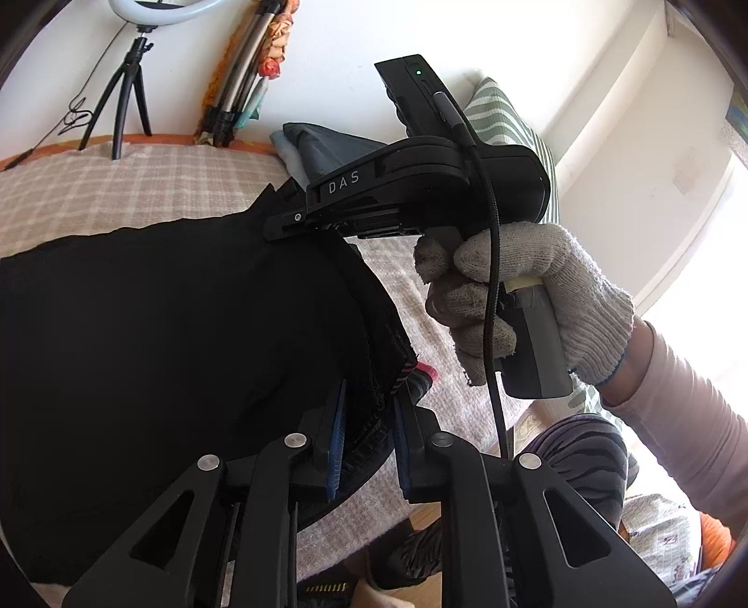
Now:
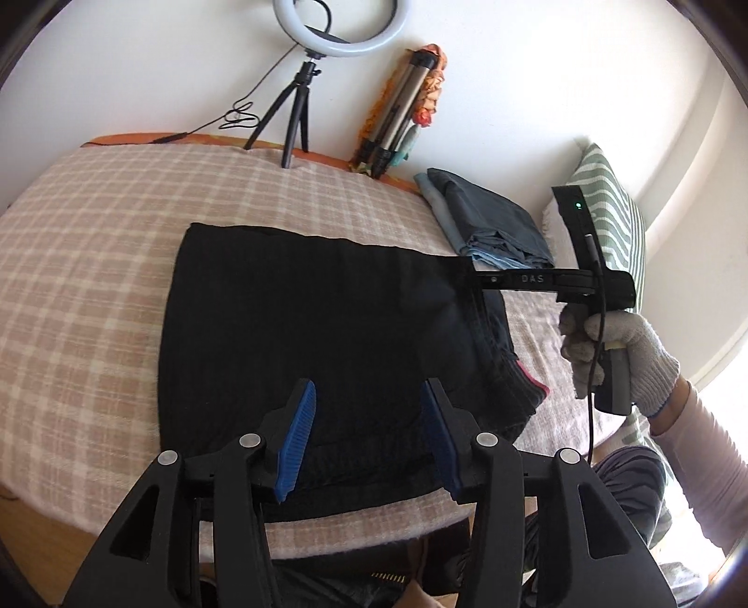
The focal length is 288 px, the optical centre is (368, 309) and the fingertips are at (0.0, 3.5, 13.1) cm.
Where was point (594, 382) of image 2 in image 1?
[497, 352]
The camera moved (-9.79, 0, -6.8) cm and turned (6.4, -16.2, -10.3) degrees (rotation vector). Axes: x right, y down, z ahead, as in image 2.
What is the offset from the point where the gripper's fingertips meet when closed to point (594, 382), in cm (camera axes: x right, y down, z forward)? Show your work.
Same point in image 1: (497, 352)
Lens distortion: too large to triangulate
Estimated depth ≈ 20.0 cm
Right of the camera ≈ 21.0 cm
Down from the camera ≈ 6.7 cm
From the fingertips = (right, down, depth) − fingertips = (21.0, 6.7, 20.0) − (0.0, 3.5, 13.1) = (21.0, 3.2, 6.9) cm
Between the fingers? no
